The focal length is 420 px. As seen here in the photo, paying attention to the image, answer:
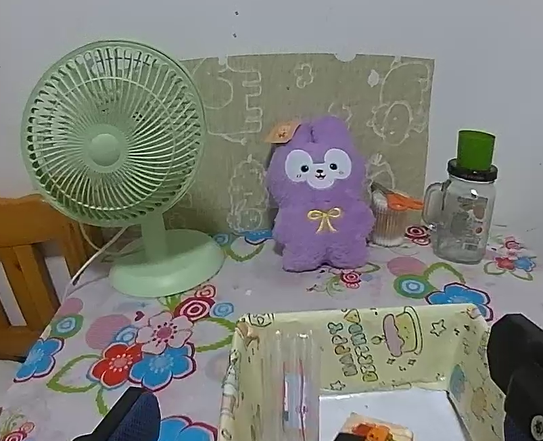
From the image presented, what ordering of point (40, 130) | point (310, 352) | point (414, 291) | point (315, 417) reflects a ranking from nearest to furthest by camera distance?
point (315, 417), point (310, 352), point (40, 130), point (414, 291)

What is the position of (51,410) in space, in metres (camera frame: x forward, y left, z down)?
(0.347, 0.230, 0.180)

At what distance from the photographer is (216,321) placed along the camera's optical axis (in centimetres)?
47.3

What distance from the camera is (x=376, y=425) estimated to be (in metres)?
0.277

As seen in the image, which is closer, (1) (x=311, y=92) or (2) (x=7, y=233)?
(1) (x=311, y=92)

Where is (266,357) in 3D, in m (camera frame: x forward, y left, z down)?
(0.299, 0.005, 0.101)

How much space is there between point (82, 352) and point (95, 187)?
186mm

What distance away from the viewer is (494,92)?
23.30 inches

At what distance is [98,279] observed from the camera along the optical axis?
579 millimetres

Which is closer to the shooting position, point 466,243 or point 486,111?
point 466,243

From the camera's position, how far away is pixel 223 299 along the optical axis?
0.514m

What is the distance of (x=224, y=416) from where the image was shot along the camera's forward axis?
0.224 meters

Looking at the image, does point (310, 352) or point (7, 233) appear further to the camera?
point (7, 233)

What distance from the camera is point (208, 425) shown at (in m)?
0.331

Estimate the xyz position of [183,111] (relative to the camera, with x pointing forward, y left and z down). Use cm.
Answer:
(42.2, 9.4, -11.5)

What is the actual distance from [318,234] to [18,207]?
523mm

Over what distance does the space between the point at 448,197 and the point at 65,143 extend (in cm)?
48.7

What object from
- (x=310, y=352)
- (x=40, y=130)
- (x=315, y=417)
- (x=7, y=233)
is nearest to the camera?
(x=315, y=417)

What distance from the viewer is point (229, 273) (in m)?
0.572

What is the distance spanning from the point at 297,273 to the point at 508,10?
0.542 metres

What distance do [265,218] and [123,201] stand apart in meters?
0.289

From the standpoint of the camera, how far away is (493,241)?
2.000 ft

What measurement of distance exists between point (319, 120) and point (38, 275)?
1.890ft
